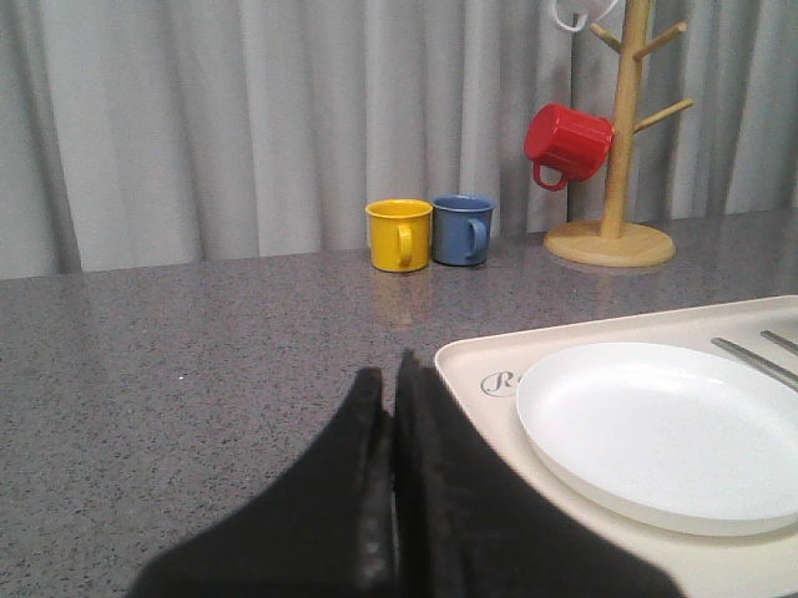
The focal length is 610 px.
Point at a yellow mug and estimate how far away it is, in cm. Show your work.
Position in the image: (400, 221)
Edges: (370, 235), (429, 235)
Size in the image = 429 - 370 = 59 px
Real size: about 6.7 cm
Distance from the camera = focal length * real size / size in the image = 610 * 6.7 / 59 = 69.3 cm
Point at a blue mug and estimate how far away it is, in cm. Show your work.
Position in the image: (461, 217)
Edges: (433, 229), (489, 230)
Size in the image = sqrt((489 - 433)^2 + (230 - 229)^2) = 56 px
Real size: about 6.7 cm
Distance from the camera = focal length * real size / size in the image = 610 * 6.7 / 56 = 73.0 cm
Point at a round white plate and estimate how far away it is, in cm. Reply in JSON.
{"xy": [675, 436], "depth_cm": 39.2}
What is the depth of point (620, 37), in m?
0.745
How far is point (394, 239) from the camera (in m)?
0.677
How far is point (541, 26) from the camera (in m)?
0.750
